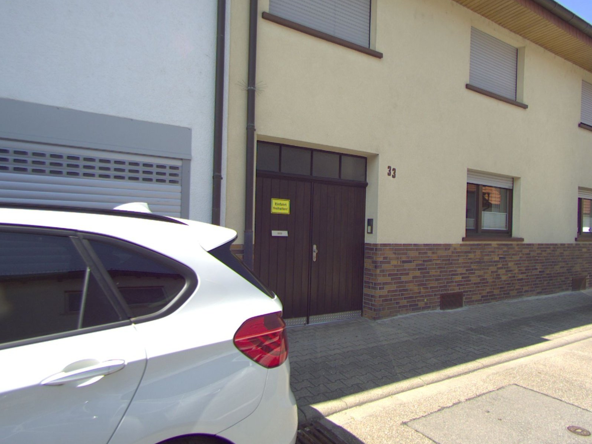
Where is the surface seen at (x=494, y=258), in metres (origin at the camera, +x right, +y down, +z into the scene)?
(4.08, 0.72, 7.57)

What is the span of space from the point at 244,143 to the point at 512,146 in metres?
6.31

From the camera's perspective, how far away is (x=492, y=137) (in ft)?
24.7

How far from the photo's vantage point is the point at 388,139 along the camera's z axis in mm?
6018

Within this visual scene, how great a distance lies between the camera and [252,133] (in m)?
4.80

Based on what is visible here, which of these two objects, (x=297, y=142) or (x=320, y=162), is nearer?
(x=297, y=142)

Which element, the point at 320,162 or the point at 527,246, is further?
the point at 527,246

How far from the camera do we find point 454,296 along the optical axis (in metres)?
6.96

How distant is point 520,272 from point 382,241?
13.7ft

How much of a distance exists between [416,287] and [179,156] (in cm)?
441

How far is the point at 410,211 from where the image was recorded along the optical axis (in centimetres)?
630

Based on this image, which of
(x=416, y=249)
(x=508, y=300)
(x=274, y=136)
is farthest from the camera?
(x=508, y=300)

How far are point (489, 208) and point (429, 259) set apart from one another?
2.97 meters

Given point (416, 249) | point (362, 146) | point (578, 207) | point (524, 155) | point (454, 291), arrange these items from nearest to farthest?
point (362, 146), point (416, 249), point (454, 291), point (524, 155), point (578, 207)

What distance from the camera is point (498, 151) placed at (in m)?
7.61

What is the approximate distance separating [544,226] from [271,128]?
7.35m

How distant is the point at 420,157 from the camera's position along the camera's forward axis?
21.0 feet

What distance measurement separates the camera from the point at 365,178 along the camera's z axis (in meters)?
6.07

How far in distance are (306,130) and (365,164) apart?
140 cm

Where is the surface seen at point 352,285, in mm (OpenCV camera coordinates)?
(932, 1003, 6016)

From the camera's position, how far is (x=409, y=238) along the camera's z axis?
20.6ft

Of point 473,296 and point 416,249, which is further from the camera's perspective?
point 473,296

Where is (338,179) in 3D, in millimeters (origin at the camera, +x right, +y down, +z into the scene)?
(791, -766, 6830)
